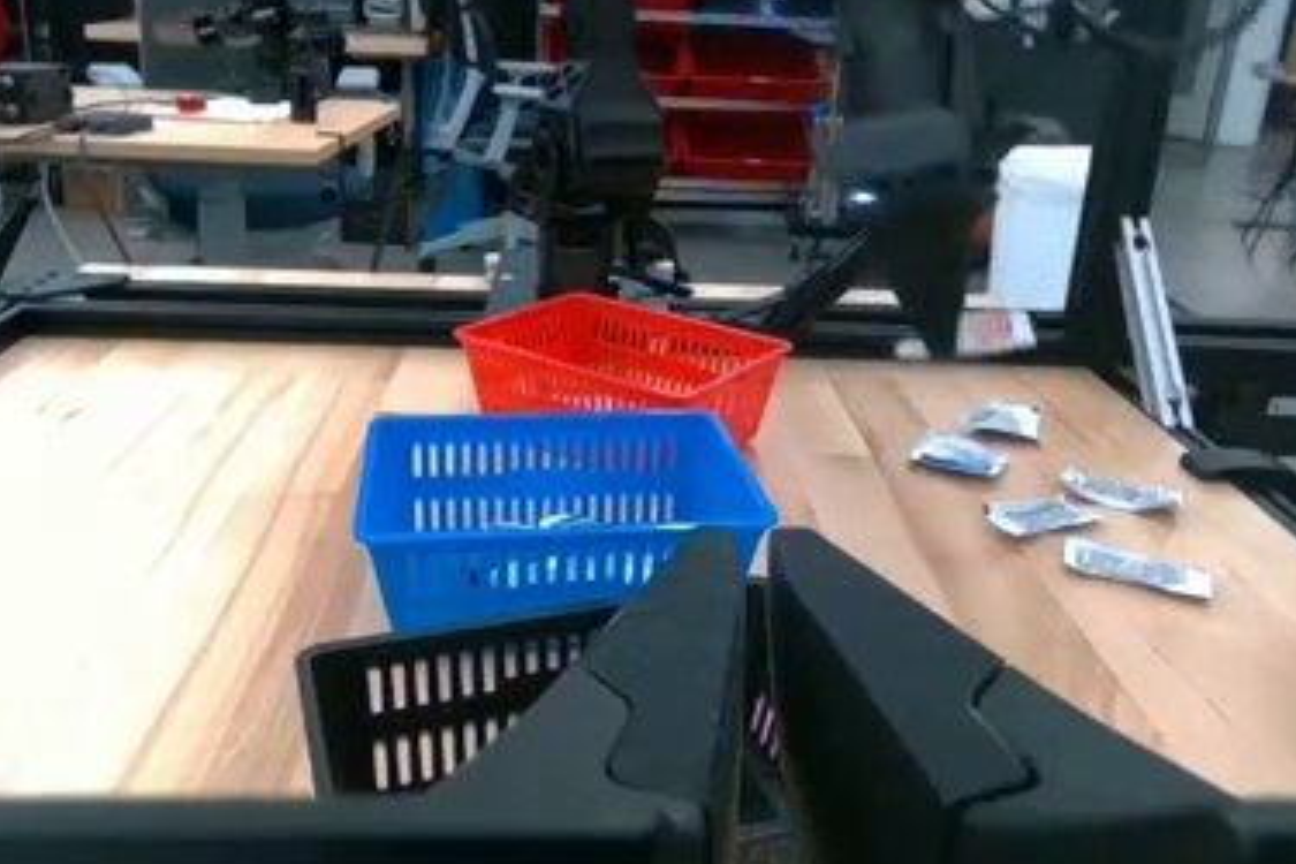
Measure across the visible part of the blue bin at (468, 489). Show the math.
Real span ≈ 15.7 cm
Edge pixels: (357, 522), (775, 516)
Apparent span = sqrt((775 - 357)^2 + (522 - 516)^2) = 418 px
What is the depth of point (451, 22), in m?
4.91
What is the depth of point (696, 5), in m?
5.00
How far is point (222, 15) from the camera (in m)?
2.63
